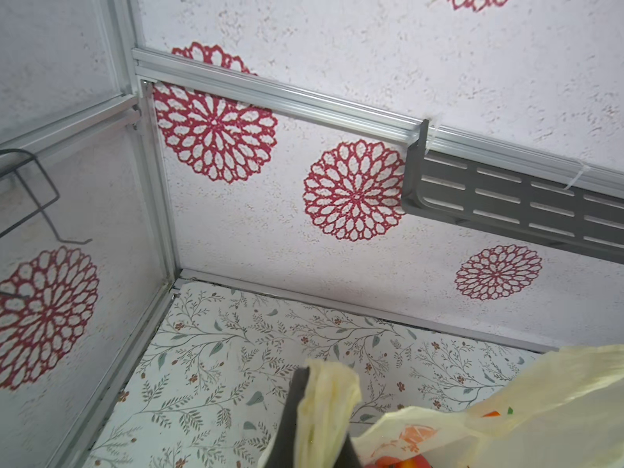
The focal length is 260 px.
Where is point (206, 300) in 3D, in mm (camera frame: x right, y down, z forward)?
(-234, 138, 586)

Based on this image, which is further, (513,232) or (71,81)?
(513,232)

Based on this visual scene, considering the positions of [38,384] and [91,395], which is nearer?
[38,384]

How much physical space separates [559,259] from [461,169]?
349 millimetres

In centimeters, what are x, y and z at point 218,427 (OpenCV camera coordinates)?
(-15.3, 29.6, 43.2)

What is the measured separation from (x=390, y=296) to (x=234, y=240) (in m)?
0.39

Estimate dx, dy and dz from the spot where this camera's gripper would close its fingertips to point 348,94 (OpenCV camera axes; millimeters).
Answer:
(51, -239, 281)

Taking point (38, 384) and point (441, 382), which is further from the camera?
point (441, 382)

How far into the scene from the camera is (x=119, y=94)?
1.215 ft

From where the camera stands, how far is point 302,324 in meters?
0.59

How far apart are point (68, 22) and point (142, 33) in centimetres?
8.4

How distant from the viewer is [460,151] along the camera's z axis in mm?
389

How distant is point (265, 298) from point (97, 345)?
1.009 ft

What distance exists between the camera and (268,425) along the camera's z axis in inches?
17.60

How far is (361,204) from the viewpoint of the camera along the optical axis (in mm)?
495

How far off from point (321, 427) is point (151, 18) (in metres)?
0.46

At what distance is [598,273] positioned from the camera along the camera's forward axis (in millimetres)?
545

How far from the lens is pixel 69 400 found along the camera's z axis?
0.40 meters

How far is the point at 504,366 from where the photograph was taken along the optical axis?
1.966ft

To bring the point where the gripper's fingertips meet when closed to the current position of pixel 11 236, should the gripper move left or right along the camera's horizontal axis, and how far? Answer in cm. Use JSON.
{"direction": "left", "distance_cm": 31.7}

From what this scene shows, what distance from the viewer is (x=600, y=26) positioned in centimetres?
30.6

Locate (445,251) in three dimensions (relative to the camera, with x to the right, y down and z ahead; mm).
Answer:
(282, 35, 546)

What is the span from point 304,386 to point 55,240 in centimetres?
40.0

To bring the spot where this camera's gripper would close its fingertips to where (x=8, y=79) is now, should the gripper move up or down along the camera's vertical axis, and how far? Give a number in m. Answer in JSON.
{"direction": "up", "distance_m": 0.185}

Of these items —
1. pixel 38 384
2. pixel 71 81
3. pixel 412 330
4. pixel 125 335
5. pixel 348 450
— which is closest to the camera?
pixel 348 450

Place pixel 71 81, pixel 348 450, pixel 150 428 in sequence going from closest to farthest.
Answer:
1. pixel 348 450
2. pixel 71 81
3. pixel 150 428

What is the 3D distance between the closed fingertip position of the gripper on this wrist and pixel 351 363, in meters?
0.50
